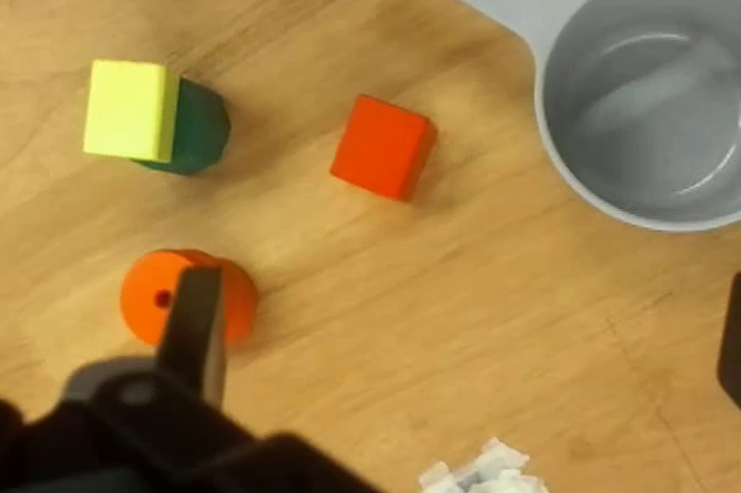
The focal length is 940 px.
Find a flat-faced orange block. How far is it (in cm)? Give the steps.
Pixel: (388, 136)
Opposite edges: (368, 189), (400, 107)
Apparent size = sqrt((400 - 368)**2 + (189 - 107)**2) = 88 px
Actual size ~ 3.2 cm
Depth = focal length * actual size / apparent size = 940 * 3.2 / 88 = 34.2 cm
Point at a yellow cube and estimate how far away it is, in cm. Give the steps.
Pixel: (133, 85)
Opposite edges: (126, 157), (137, 63)
Apparent size = sqrt((137 - 126)**2 + (157 - 63)**2) = 95 px
Actual size ~ 3.3 cm
Depth = focal length * actual size / apparent size = 940 * 3.3 / 95 = 32.7 cm
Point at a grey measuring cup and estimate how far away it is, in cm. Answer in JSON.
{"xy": [677, 56], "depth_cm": 34.8}
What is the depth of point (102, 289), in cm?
40.1
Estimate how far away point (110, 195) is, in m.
0.40
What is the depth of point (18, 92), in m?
0.42
